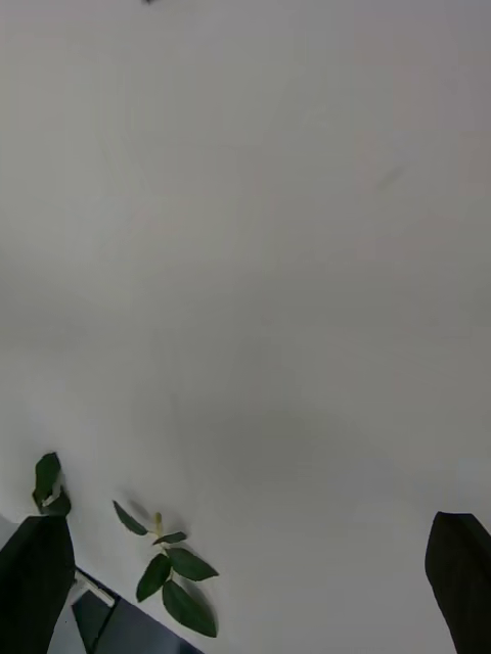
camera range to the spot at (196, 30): 196 mm
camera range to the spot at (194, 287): 252 mm
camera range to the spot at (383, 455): 214 mm
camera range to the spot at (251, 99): 191 mm
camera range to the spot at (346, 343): 205 mm
